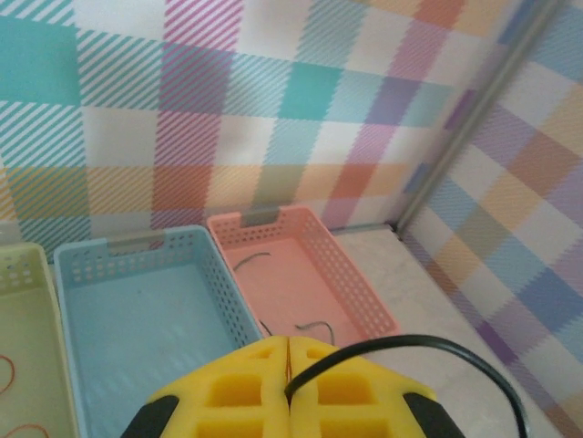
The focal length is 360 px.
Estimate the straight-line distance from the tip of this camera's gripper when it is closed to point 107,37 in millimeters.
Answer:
421

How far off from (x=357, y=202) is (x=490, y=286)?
1.067 feet

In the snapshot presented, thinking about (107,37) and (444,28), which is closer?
(107,37)

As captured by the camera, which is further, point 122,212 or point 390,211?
point 390,211

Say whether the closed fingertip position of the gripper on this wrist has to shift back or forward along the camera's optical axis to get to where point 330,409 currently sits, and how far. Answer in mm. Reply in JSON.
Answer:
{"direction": "back", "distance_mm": 33}

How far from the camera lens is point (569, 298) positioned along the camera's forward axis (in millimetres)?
615

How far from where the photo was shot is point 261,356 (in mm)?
81

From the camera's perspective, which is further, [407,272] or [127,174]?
[407,272]

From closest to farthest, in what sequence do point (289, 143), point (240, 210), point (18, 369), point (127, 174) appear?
point (18, 369) → point (127, 174) → point (289, 143) → point (240, 210)

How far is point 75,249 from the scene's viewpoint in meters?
0.471

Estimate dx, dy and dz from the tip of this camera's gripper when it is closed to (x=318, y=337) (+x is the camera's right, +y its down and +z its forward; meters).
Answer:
(0.051, 0.153, 0.482)

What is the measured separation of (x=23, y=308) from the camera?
0.471 meters

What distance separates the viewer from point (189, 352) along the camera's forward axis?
0.495 metres

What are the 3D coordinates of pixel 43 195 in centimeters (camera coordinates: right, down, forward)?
(-32.6, -3.3, 47.5)

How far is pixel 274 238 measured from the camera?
27.72 inches

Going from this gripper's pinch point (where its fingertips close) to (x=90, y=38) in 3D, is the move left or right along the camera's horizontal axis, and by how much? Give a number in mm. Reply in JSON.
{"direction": "left", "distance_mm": 210}

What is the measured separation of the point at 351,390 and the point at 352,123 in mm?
596

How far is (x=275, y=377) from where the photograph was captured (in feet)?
0.228

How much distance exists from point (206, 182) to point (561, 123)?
0.609 metres

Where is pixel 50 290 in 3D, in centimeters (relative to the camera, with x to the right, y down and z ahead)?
(-28.0, 8.4, 42.1)

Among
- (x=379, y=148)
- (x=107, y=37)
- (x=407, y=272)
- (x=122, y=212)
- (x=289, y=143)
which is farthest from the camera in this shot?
(x=407, y=272)

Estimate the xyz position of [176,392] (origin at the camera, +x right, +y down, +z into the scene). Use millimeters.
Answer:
(-20, 32, 65)

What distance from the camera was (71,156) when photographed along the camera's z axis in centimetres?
45.5

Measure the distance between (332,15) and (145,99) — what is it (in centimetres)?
26.7

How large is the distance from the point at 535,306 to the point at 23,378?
0.813 meters

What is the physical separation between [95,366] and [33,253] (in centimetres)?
16.6

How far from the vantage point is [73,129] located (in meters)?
0.434
